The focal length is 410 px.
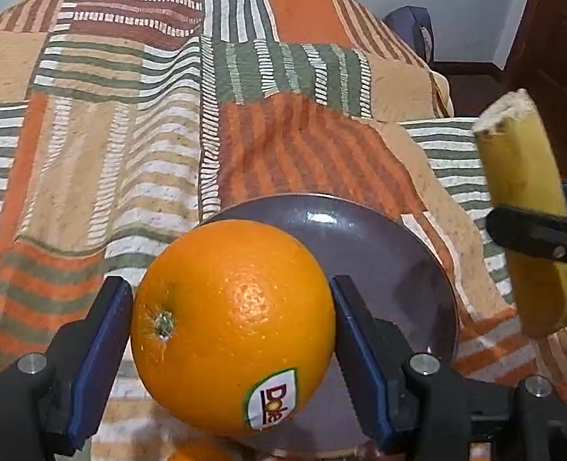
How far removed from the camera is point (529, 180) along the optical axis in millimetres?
151

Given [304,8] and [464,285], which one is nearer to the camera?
[464,285]

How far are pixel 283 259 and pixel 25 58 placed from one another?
0.431 metres

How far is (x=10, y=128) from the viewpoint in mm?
316

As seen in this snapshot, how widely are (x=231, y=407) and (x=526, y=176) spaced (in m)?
0.145

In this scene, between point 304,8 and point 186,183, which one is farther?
point 304,8

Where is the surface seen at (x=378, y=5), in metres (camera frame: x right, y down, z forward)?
(0.417, -0.901, 1.462)

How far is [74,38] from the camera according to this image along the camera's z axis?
15.32 inches

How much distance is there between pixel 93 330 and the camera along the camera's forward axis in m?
0.086

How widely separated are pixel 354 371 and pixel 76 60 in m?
0.437

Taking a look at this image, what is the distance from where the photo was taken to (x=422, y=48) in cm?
135.5

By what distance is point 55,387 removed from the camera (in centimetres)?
6.9

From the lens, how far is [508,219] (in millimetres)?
154

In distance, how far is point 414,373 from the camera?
79mm

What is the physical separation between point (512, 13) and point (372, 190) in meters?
2.121

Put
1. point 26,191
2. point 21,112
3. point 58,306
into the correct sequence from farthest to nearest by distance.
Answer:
point 21,112
point 26,191
point 58,306

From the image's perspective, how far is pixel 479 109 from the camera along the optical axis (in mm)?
1758

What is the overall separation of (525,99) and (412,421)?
0.484ft

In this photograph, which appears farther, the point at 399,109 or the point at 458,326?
the point at 399,109

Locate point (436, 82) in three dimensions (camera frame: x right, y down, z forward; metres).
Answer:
(0.235, -0.213, 0.556)

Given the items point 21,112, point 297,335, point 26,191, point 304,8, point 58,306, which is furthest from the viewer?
point 304,8

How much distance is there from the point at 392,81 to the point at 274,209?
30.9cm

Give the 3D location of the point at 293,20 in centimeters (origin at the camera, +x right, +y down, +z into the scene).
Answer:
(2.1, -29.6, 52.7)
